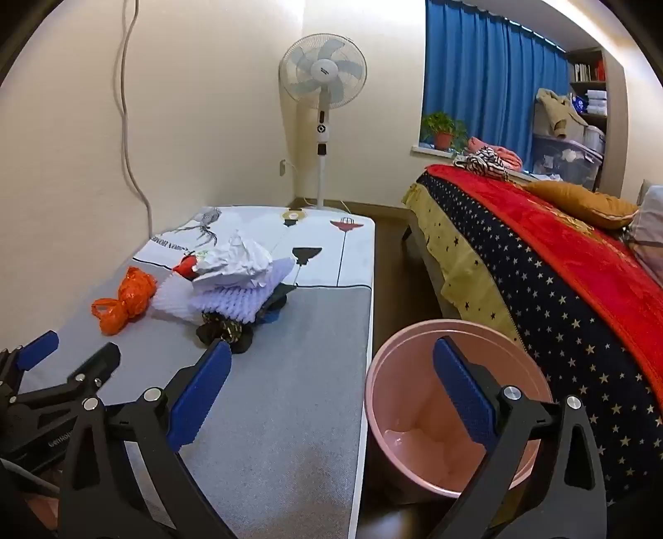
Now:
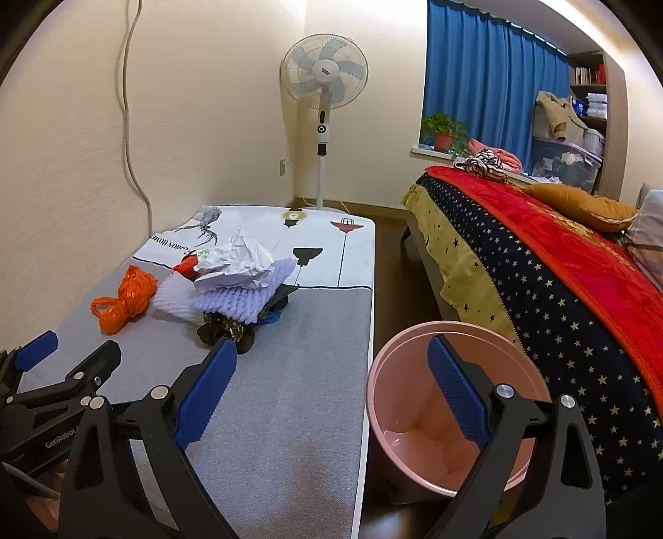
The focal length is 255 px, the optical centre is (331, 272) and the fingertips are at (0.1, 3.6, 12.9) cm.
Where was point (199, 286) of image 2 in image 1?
[197, 286]
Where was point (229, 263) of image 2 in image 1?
[227, 263]
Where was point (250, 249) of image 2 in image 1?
[247, 249]
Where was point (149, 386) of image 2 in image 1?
[144, 388]
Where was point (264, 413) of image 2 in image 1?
[261, 413]
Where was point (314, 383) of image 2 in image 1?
[312, 383]
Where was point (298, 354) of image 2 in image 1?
[296, 353]
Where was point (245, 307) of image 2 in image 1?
[242, 307]
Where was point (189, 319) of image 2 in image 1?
[188, 318]
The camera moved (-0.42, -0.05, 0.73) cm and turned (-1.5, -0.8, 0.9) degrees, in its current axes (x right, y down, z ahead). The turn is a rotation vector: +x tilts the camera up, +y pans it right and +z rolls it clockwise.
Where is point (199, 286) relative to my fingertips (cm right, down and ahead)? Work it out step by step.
Match in image 1: (197, 286)
Lens distortion: too large to triangulate
Depth by eye ≈ 25.4 cm
Right of the camera ≈ -14.6 cm
Down from the camera ≈ 1.5 cm
Offset = (right, down, depth) - fingertips = (-14.6, 1.5, 25.4) - (0.1, 3.6, 12.9) = (-14.7, -2.1, 12.5) cm
Between the fingers? no
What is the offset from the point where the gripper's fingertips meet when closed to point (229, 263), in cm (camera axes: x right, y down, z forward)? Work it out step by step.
Match in image 1: (227, 263)
Lens distortion: small
Corrected for the turn = (227, 263) rotated by (1.5, 0.8, -0.9) degrees = (231, 258)
Parallax in y = 258 - 263 = -5 px, too small to triangulate
Depth by eye ≈ 26.7 cm
Right of the camera ≈ -11.3 cm
Down from the camera ≈ -1.0 cm
Offset = (right, down, depth) - fingertips = (-11.3, -1.0, 26.7) - (0.1, 3.6, 12.9) = (-11.4, -4.6, 13.8) cm
Between the fingers? no
